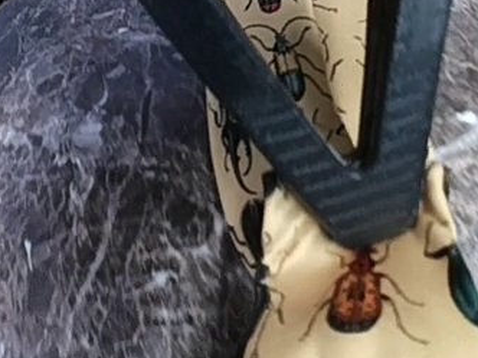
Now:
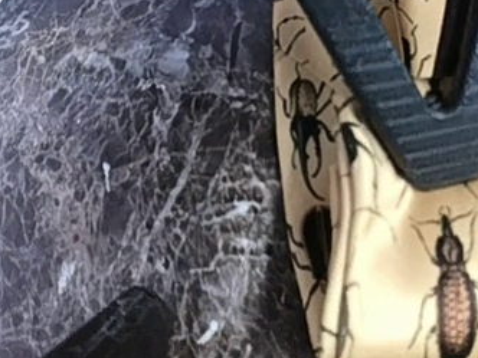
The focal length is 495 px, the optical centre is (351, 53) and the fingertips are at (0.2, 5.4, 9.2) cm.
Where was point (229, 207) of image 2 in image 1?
[147, 279]
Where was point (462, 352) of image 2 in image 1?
out of view
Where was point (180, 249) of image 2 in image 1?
[103, 324]
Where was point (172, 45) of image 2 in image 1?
[85, 118]
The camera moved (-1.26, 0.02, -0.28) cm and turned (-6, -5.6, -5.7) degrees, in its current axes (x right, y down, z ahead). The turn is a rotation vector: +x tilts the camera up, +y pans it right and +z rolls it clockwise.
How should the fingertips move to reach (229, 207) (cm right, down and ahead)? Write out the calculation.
Same point in image 1: (147, 279)
Lens distortion: too large to triangulate
Depth ≈ 11.4 cm
Right of the camera ≈ -3.0 cm
Down from the camera ≈ 3.7 cm
Offset = (right, down, depth) − fingertips = (-3.0, 3.7, 11.4) − (0.2, 5.4, 9.2) = (-3.2, -1.7, 2.2) cm
Between the fingers? no
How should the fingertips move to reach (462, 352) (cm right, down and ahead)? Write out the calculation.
Same point in image 1: out of view, so can't triangulate
Depth ≈ 7.3 cm
Right of the camera ≈ 1.9 cm
Down from the camera ≈ 5.1 cm
Offset = (right, down, depth) − fingertips = (1.9, 5.1, 7.3) − (0.2, 5.4, 9.2) = (1.7, -0.3, -1.9) cm
Between the fingers? maybe
